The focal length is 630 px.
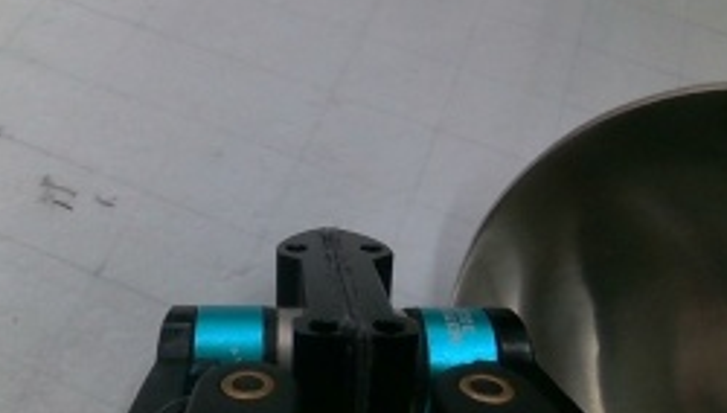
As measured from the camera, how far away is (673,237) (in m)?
0.101

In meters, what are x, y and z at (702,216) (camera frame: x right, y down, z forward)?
(0.049, 0.002, 0.101)

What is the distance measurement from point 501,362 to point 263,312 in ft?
0.096

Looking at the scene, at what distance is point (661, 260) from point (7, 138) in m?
0.120

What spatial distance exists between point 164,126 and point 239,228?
0.029m

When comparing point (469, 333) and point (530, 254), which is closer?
point (469, 333)

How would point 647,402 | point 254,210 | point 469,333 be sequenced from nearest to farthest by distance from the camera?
point 469,333
point 647,402
point 254,210

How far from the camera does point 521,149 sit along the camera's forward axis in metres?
0.141

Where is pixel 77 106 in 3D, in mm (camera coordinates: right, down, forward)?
(-60, -21, 127)

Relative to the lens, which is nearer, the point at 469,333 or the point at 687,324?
the point at 469,333

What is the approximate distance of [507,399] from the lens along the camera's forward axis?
6.7 cm

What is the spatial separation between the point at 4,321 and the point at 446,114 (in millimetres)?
98

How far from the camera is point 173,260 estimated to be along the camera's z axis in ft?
0.370

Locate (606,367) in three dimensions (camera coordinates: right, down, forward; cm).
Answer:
(3.6, 2.5, 10.0)

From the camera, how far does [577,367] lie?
10.0 cm

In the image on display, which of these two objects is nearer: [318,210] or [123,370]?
[123,370]

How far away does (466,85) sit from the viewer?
0.148 m

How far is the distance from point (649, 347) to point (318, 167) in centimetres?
6.6

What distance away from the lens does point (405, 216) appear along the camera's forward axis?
0.416ft

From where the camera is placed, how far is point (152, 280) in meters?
0.110

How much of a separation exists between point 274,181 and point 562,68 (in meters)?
0.075

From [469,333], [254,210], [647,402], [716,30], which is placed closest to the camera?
[469,333]

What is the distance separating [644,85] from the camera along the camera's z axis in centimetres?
15.7
